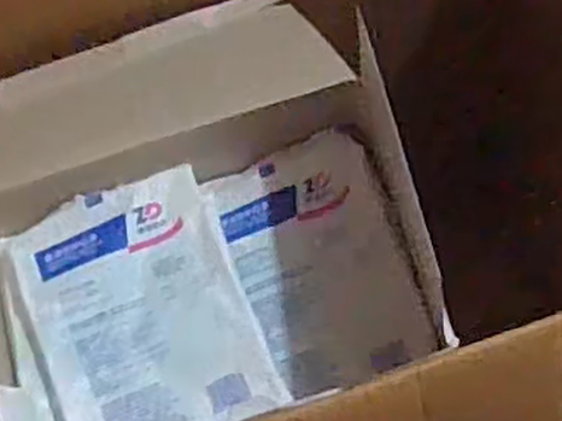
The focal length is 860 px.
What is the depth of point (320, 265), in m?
0.561
